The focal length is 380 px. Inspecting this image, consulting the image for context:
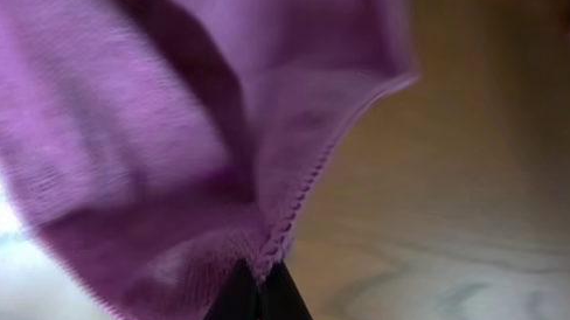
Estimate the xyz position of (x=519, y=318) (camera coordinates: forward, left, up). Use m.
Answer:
(0.318, -0.185, -0.126)

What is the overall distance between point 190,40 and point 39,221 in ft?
0.380

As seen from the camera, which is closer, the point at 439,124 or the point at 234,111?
the point at 234,111

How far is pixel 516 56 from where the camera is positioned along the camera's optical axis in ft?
0.802

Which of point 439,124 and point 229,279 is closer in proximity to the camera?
point 229,279

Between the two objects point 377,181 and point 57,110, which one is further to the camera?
point 377,181

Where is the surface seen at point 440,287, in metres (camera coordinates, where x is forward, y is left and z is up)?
(0.285, -0.112, -0.092)

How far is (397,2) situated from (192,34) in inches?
4.44

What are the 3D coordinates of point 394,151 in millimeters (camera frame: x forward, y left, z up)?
(240, -67, 6)

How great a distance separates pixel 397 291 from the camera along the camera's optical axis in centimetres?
27.4

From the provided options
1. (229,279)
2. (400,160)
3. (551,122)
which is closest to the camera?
(229,279)

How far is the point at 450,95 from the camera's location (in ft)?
0.786

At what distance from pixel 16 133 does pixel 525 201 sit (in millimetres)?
319

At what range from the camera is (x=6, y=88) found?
16.0 centimetres

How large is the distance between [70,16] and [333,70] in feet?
0.411

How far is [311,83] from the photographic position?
0.618 feet

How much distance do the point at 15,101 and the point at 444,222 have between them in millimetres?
263

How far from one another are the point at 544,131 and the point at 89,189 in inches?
11.32

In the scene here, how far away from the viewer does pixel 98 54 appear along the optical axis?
163mm

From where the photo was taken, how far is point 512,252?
0.964 feet

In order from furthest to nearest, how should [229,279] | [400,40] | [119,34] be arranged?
[400,40] > [119,34] > [229,279]

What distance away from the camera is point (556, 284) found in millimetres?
318

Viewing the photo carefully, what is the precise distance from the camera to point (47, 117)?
0.166 meters
